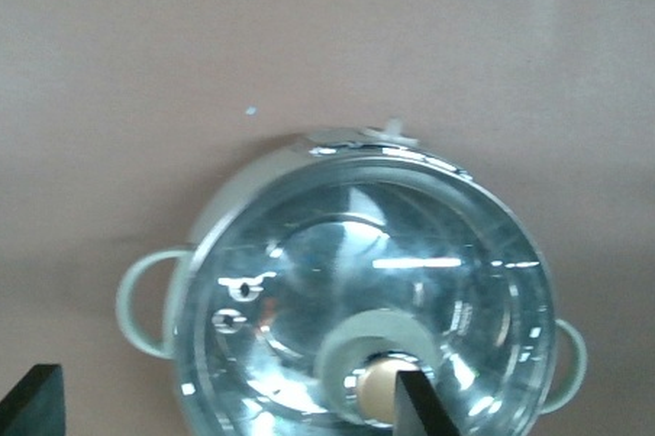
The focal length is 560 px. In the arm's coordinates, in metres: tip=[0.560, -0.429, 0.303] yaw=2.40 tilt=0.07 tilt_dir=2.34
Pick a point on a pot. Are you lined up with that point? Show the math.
Pot: pixel (363, 328)
Spot straight below the gripper: (229, 261)
Error right in the image ≈ 0.073 m
Error up in the image ≈ -0.029 m
Image right, in the arm's axes = (cos(yaw), sin(yaw)) = (cos(2.40), sin(2.40)) = (-0.737, 0.675)
Image up, in the arm's axes = (-sin(yaw), cos(yaw)) = (-0.675, -0.737)
Move = error right × image right + error up × image up = 0.073 × (-0.737, 0.675) + (-0.029) × (-0.675, -0.737) = (-0.034, 0.071) m
Goal = tip + move = (0.560, -0.429) + (-0.034, 0.071) = (0.526, -0.358) m
Length of the move = √((-0.034)² + 0.071²) = 0.079 m
Lined up (within 0.02 m)? 0.079 ≥ 0.02, so no
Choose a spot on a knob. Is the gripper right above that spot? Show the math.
Knob: pixel (377, 384)
Spot straight below the gripper: (229, 261)
Error right in the image ≈ 0.074 m
Error up in the image ≈ -0.050 m
Image right, in the arm's axes = (cos(yaw), sin(yaw)) = (cos(2.40), sin(2.40)) = (-0.737, 0.675)
Image up, in the arm's axes = (-sin(yaw), cos(yaw)) = (-0.675, -0.737)
Move = error right × image right + error up × image up = 0.074 × (-0.737, 0.675) + (-0.050) × (-0.675, -0.737) = (-0.021, 0.087) m
Goal = tip + move = (0.560, -0.429) + (-0.021, 0.087) = (0.539, -0.342) m
Length of the move = √((-0.021)² + 0.087²) = 0.089 m
Lined up (within 0.02 m)? 0.089 ≥ 0.02, so no
